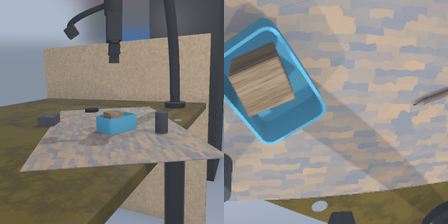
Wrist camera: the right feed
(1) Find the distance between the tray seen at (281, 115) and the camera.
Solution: Maybe 0.280 m.
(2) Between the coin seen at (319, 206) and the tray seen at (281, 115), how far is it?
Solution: The distance is about 0.169 m.
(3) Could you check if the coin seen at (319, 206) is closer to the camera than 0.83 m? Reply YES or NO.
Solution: YES
